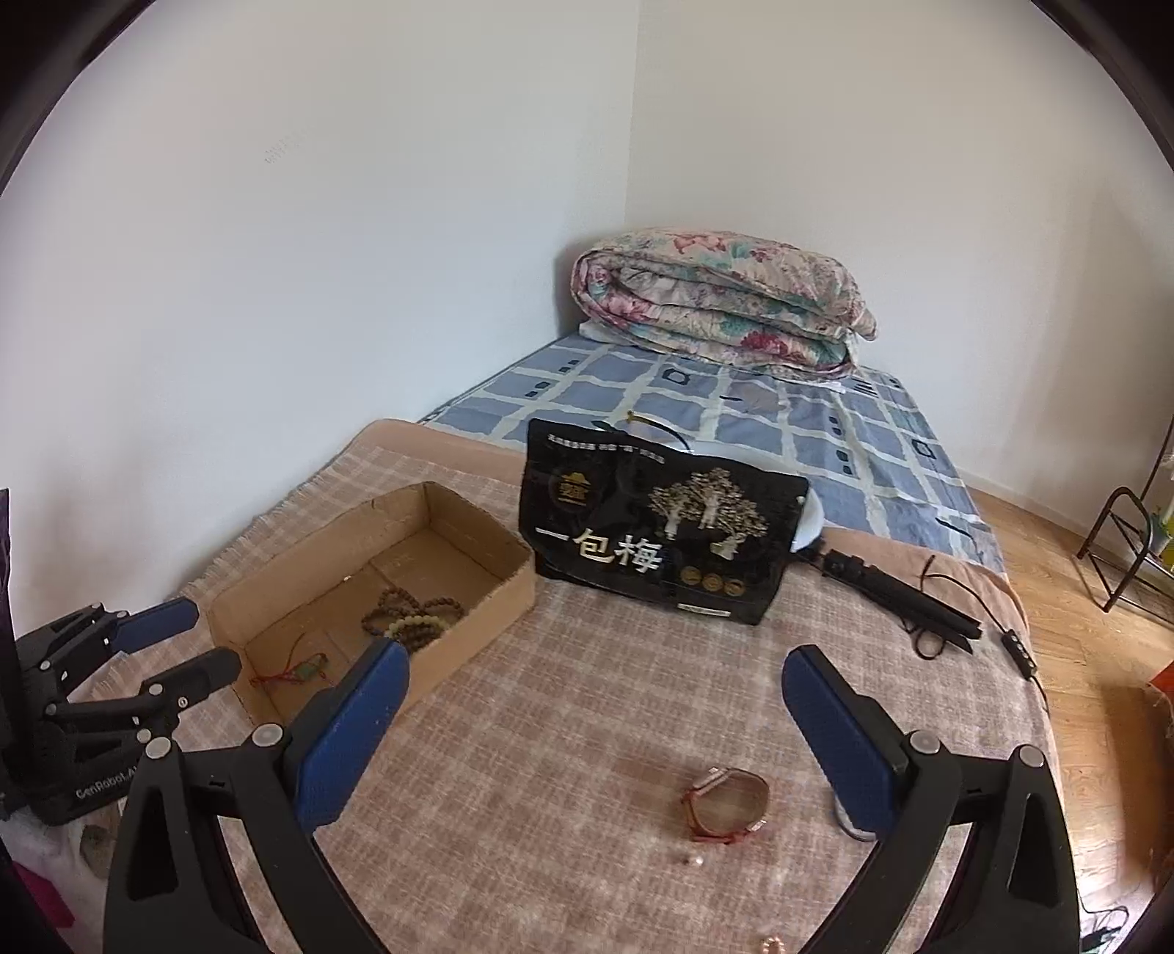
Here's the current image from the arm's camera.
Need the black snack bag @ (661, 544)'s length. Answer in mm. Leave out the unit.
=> 238
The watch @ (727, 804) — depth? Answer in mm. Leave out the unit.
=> 256
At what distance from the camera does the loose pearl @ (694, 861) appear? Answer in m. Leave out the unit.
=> 0.221
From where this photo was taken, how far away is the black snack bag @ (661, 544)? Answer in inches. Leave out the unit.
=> 15.0
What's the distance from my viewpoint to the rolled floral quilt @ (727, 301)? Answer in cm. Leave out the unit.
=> 95.3
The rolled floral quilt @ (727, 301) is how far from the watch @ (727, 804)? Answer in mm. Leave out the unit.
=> 1012
